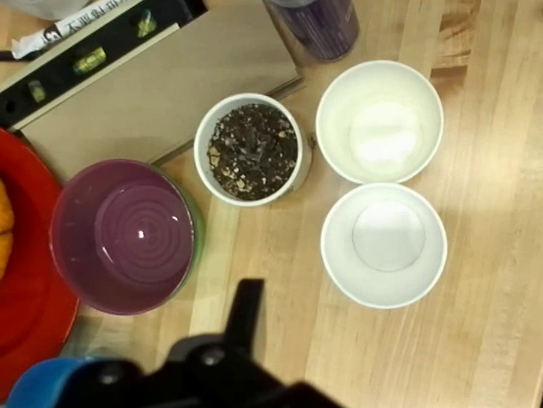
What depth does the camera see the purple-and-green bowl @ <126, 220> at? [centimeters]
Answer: 45.5
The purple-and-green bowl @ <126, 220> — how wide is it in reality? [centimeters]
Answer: 11.8
